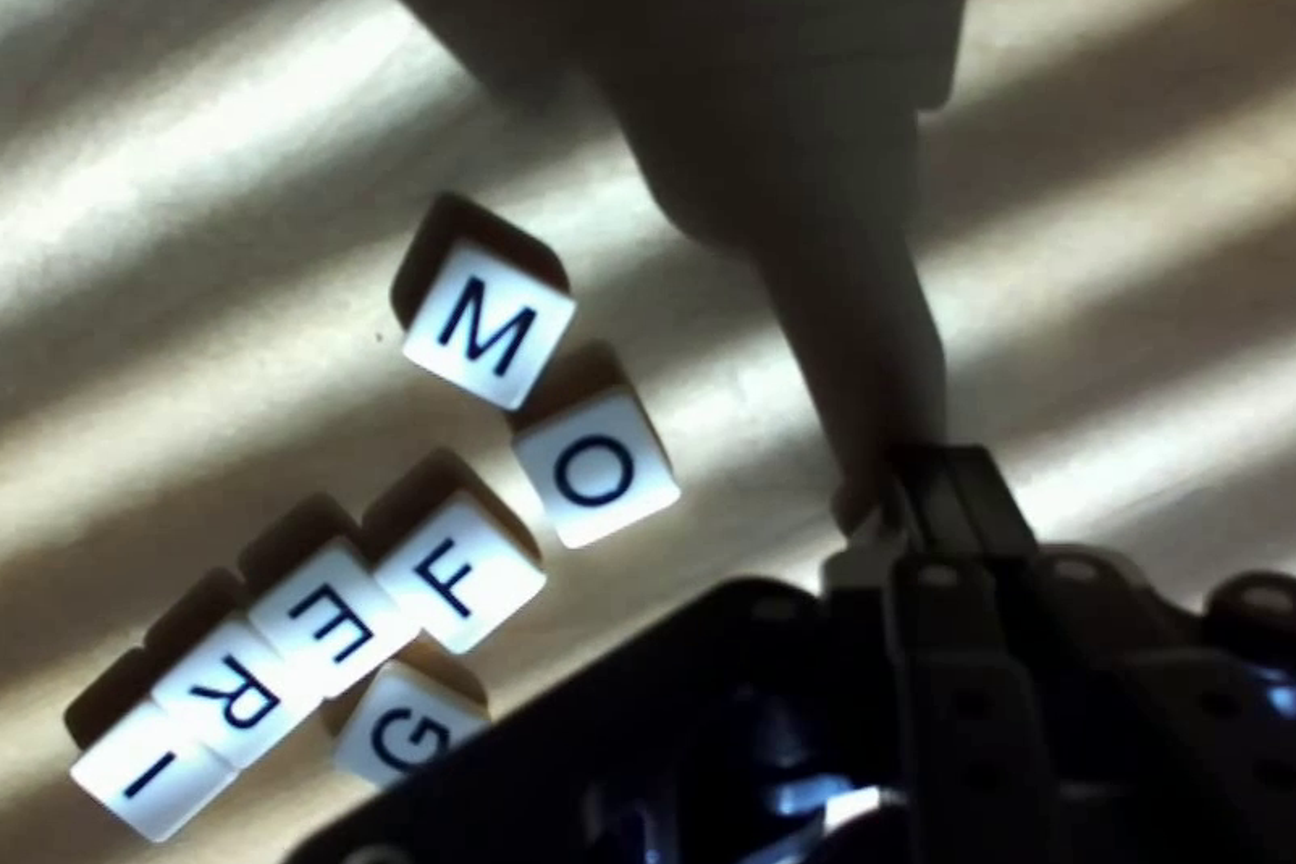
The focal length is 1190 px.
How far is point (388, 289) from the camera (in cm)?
16.6
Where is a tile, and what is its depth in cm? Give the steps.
Position in the image: (590, 454)
Edges: (568, 408), (626, 525)
Apparent size = sqrt((626 - 568)**2 + (525 - 408)**2) = 131 px
Physical size ~ 1.9 cm
Depth = focal length * physical size / apparent size = 1190 * 1.9 / 131 = 17.3 cm
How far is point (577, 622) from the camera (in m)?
0.18
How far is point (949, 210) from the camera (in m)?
0.17
